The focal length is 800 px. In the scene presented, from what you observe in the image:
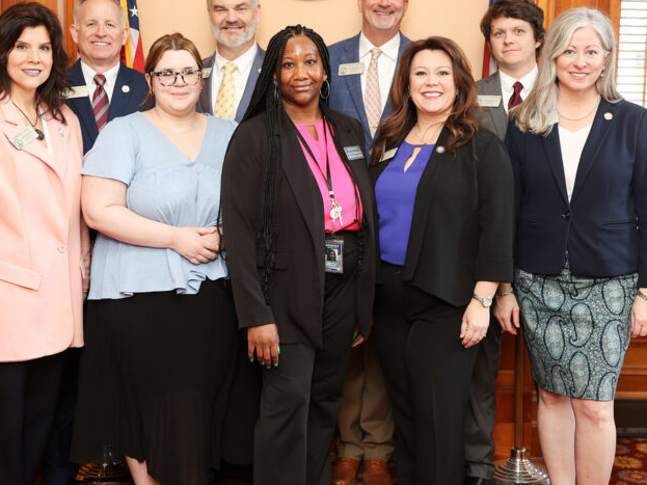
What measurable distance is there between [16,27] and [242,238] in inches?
39.9

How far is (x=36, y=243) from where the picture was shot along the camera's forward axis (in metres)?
2.49

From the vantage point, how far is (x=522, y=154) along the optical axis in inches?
107

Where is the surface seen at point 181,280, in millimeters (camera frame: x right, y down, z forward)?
(-463, 125, 2577)

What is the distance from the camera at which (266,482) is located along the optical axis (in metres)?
2.54

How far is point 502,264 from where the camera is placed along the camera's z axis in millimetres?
2560

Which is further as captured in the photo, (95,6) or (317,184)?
(95,6)

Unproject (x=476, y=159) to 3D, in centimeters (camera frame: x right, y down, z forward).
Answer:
(49, -27, 257)

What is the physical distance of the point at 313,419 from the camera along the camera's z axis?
267 cm

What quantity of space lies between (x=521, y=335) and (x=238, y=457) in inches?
55.6

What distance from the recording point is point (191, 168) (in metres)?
2.61

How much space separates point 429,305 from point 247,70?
143 cm

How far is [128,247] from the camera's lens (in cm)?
260

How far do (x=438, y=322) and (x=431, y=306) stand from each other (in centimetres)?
5

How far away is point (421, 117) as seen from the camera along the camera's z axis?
274 centimetres

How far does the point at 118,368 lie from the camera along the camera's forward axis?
8.90ft

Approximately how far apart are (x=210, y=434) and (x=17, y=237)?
0.93 metres

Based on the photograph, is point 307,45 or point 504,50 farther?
point 504,50

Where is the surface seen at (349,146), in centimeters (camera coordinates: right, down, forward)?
(8, -31, 261)

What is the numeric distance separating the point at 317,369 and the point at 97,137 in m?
1.19

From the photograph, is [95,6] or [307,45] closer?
[307,45]
